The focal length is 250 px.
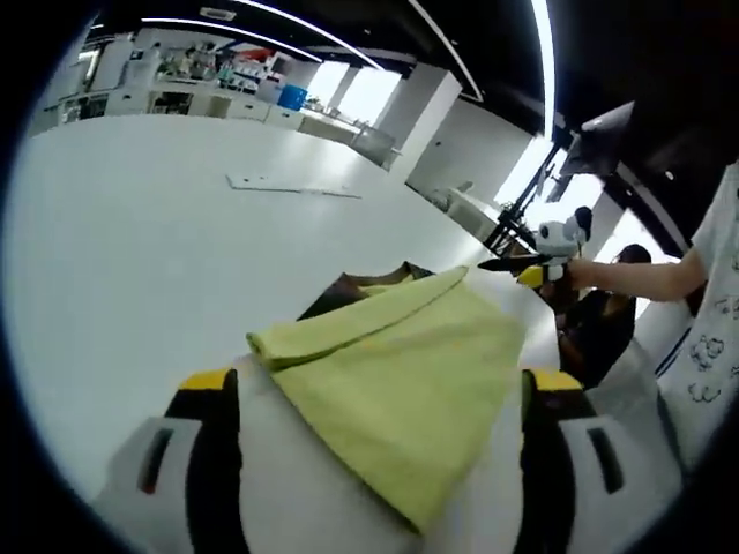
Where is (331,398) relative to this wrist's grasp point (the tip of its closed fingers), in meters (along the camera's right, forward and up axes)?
(-0.030, 0.025, -0.038)

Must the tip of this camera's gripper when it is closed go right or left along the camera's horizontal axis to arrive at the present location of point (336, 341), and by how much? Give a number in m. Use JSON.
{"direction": "left", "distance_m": 0.031}

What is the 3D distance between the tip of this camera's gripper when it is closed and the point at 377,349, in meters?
0.09

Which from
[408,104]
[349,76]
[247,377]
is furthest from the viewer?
[349,76]

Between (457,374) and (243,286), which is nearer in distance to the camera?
(243,286)

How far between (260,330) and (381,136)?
3.09m

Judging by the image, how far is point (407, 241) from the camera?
453mm

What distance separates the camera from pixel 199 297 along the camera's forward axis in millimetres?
154

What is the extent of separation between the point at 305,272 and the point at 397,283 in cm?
12.2

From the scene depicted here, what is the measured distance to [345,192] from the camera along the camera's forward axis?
508 mm

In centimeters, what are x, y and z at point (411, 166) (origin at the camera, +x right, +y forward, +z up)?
(66.6, 460.1, 209.8)

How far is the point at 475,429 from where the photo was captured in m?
0.18

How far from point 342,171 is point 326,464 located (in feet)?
2.20

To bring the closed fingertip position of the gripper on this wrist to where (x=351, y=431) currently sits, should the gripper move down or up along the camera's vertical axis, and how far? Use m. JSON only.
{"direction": "down", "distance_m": 0.057}

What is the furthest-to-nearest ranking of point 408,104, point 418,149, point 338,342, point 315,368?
point 418,149 > point 408,104 > point 338,342 > point 315,368

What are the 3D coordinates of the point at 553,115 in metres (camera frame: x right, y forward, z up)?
(2.543, 2.299, 2.243)

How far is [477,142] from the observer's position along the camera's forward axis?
4.30 meters

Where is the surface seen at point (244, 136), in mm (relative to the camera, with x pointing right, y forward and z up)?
(-374, 526, 371)

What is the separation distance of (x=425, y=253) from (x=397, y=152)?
12.033 ft

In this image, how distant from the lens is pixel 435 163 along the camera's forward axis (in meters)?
4.84

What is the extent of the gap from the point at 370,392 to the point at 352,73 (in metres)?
7.13

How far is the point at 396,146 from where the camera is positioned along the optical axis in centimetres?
412.1

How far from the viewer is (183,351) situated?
0.12 m

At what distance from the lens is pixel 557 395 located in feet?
0.22

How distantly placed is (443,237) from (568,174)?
2.999ft

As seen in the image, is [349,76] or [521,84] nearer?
[521,84]

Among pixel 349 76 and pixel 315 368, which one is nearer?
pixel 315 368
